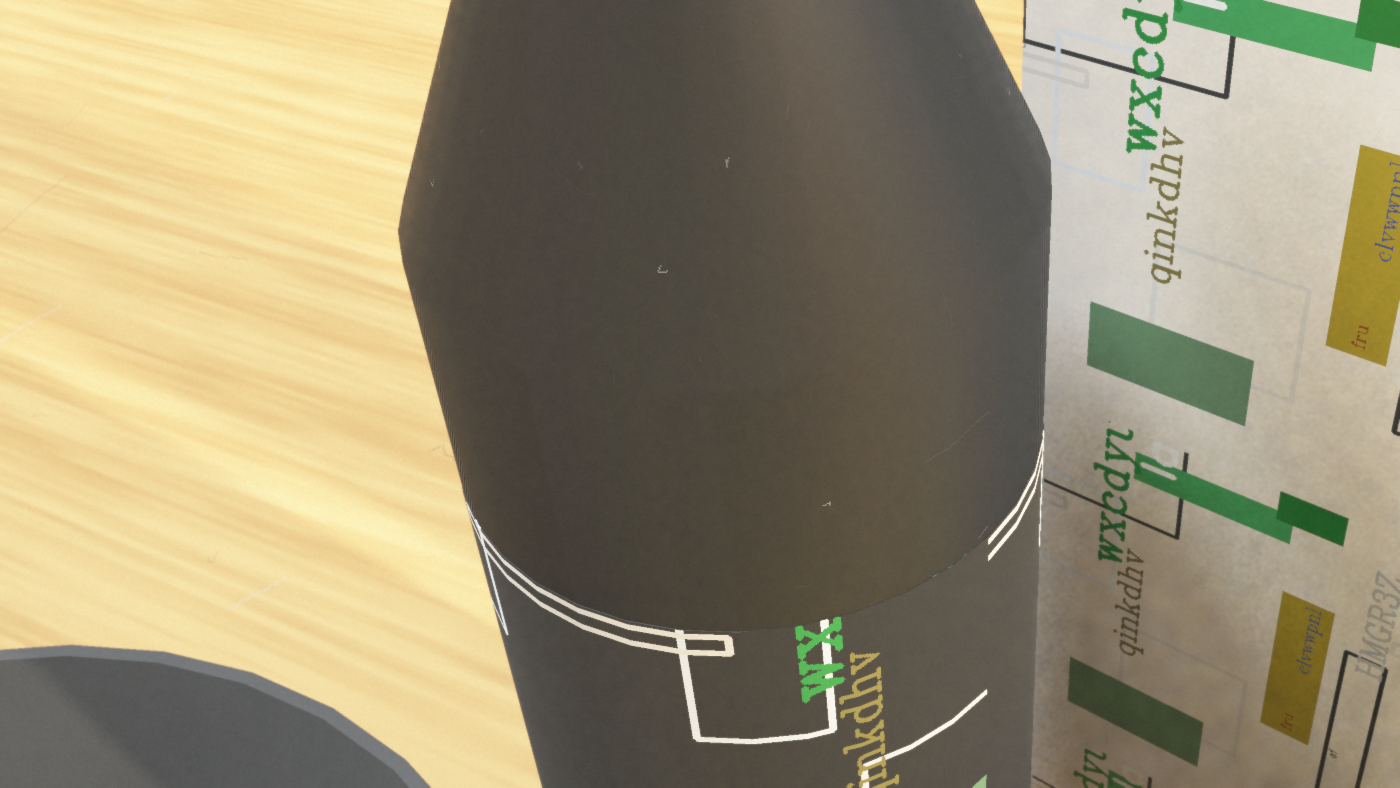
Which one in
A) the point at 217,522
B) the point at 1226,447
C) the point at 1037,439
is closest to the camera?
the point at 1037,439

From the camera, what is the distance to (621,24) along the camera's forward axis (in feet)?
0.526

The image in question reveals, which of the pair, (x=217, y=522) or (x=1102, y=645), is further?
(x=217, y=522)

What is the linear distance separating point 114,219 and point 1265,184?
0.430 metres

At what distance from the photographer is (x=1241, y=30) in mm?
207

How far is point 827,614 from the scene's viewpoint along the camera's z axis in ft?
0.632

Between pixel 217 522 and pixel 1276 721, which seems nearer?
pixel 1276 721

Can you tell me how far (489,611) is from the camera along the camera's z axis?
405mm

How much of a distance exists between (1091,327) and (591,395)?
104mm

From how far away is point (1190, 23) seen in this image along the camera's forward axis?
0.691 feet

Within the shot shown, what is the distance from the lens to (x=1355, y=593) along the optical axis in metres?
0.246

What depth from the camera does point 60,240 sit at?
0.549 metres

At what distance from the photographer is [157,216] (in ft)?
1.817

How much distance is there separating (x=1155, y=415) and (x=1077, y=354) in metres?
0.015

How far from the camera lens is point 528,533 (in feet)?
0.644

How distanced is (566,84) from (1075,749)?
0.196 metres

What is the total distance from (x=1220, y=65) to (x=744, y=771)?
106mm

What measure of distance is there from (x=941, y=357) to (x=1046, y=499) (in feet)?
0.361

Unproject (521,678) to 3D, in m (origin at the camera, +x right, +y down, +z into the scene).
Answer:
(-0.024, 0.038, 0.228)

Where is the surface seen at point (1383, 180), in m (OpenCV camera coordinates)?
(0.083, -0.026, 0.206)

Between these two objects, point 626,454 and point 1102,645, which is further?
point 1102,645

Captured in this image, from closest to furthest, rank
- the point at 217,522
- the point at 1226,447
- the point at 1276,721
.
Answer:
1. the point at 1226,447
2. the point at 1276,721
3. the point at 217,522

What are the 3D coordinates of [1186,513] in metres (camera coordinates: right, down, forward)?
(0.074, 0.018, 0.260)
